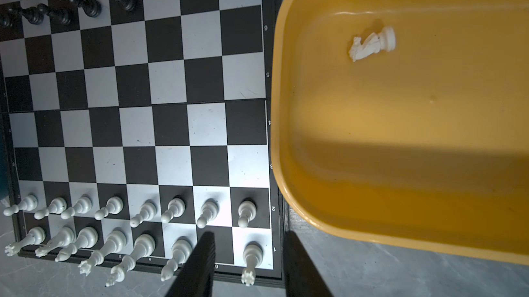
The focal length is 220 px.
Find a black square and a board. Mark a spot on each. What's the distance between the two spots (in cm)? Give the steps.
Black square: at (241, 21), depth ~ 18.2 cm
Board: at (133, 97), depth ~ 20.7 cm
Offset across the image ~ 11.8 cm
Depth offset = 20.7 - 18.2 = 2.5 cm
Distance = sqrt(offset across the image**2 + depth offset**2) = sqrt(11.8**2 + 2.5**2) = 12.1 cm
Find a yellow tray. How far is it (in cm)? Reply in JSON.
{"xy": [418, 138], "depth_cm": 17.8}
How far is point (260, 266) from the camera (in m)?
0.198
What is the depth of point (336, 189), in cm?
18.1
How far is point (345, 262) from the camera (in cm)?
20.3
